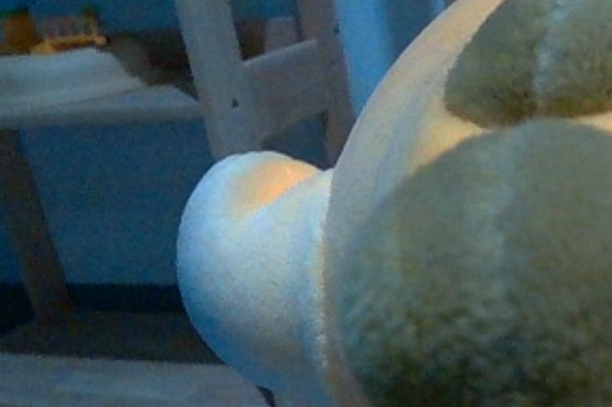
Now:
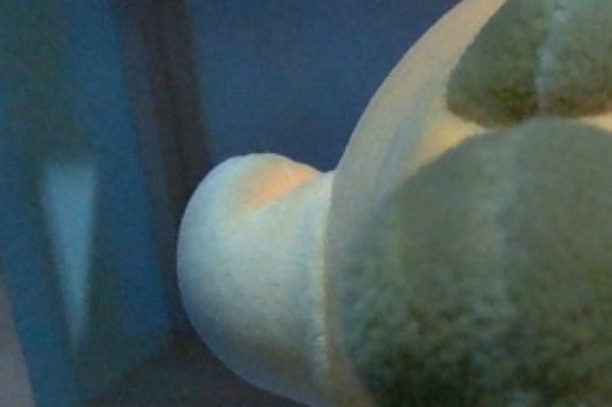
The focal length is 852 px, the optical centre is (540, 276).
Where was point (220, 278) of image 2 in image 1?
moved
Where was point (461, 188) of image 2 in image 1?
moved
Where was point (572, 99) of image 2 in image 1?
moved
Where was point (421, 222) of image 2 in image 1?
moved
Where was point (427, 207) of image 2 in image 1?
moved
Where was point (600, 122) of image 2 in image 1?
moved
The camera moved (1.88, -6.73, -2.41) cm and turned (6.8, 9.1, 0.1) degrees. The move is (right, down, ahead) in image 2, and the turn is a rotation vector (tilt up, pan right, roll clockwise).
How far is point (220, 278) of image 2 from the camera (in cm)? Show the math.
Same point in image 1: it moved, so can't triangulate
Depth: about 14.8 cm
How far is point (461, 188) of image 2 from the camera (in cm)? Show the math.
Same point in image 1: it moved, so can't triangulate
Depth: about 6.2 cm
